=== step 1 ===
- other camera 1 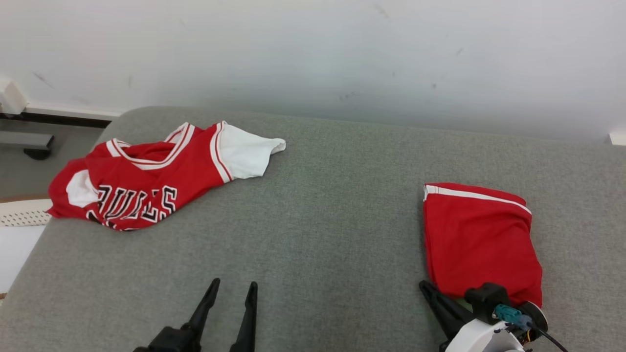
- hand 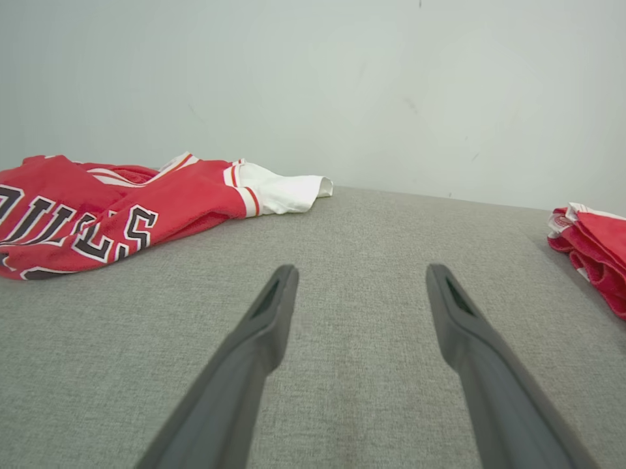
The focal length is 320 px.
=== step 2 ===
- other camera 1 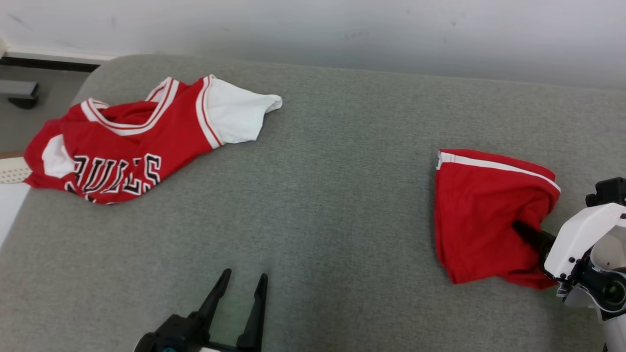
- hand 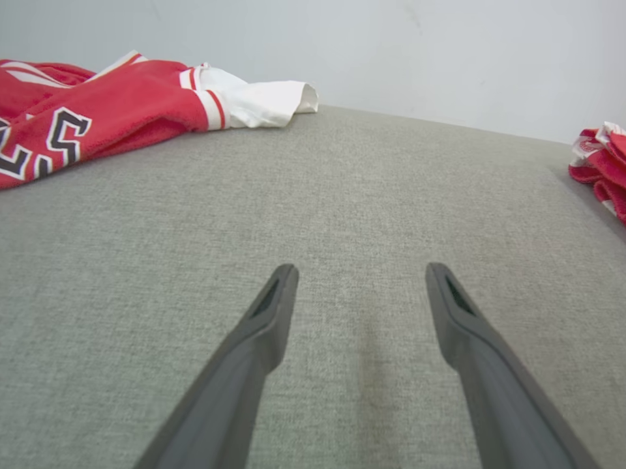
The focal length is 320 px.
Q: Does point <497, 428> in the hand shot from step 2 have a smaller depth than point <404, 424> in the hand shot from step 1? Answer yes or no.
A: yes
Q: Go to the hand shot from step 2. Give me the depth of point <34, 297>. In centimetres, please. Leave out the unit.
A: 14.9
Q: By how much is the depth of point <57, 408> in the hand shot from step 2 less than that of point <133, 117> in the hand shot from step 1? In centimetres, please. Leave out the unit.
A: 55.5
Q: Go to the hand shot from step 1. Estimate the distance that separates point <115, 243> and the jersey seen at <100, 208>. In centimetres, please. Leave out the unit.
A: 4.3
